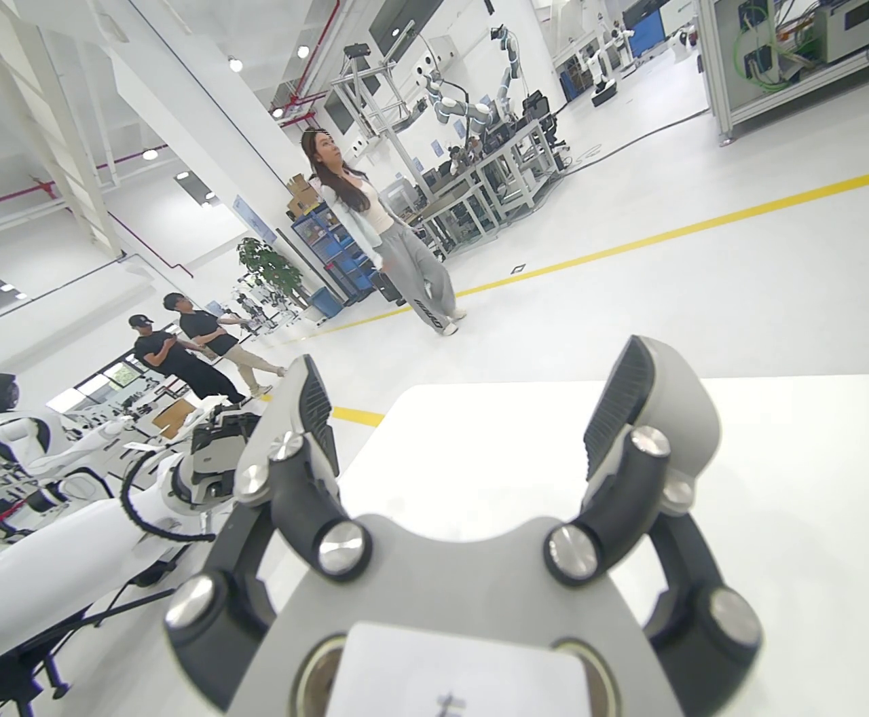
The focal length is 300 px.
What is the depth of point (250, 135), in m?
4.690
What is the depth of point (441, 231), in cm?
447.7
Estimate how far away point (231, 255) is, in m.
6.354
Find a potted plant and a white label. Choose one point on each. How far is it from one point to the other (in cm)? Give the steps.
Potted plant: at (263, 262), depth ≈ 524.0 cm
White label: at (394, 671), depth ≈ 4.2 cm
Offset across the image ≈ 366.4 cm
Depth offset = 524.0 - 4.2 = 519.8 cm
Distance = √(offset across the image² + depth offset²) = √(366.4² + 519.8²) = 636.0 cm
